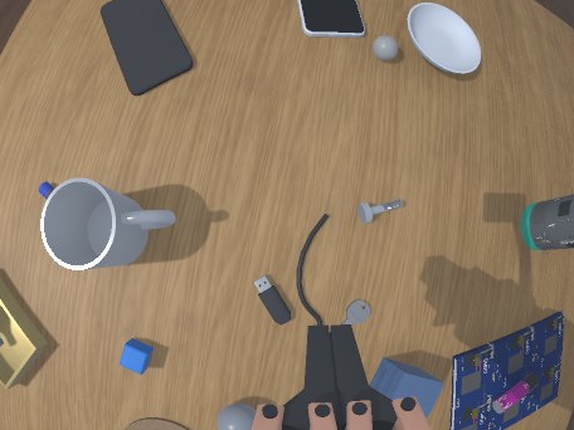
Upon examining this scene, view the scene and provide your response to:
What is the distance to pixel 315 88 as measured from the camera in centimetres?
32.5

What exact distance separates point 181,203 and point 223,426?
0.694 ft

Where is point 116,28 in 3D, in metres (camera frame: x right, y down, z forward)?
(-0.200, -0.214, 0.298)

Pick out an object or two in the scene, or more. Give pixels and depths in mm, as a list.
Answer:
- bolt [377,209]: 305 mm
- USB stick [272,301]: 287 mm
- block [407,384]: 253 mm
- key [356,312]: 302 mm
- ball [236,423]: 245 mm
- mug [90,225]: 279 mm

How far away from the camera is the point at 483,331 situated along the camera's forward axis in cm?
32.0

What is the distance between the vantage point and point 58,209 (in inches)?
8.70

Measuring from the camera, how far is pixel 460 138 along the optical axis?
13.44 inches

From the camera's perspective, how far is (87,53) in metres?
0.30

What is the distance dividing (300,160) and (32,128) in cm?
30.9

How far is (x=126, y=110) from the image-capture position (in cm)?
29.9

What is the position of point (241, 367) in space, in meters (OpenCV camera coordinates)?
(-0.044, 0.147, 0.287)

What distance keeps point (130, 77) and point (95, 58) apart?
6.7 cm

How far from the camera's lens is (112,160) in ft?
0.96

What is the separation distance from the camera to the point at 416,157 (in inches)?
13.02

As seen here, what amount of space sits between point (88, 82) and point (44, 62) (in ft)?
0.28
